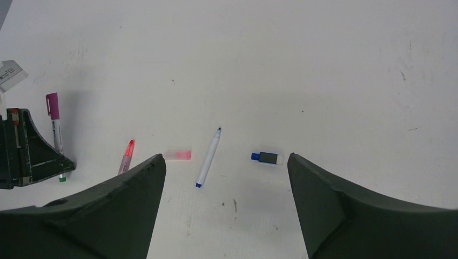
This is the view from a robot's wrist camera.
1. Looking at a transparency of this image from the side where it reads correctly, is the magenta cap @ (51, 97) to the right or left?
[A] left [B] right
A
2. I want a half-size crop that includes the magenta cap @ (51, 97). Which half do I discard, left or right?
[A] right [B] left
A
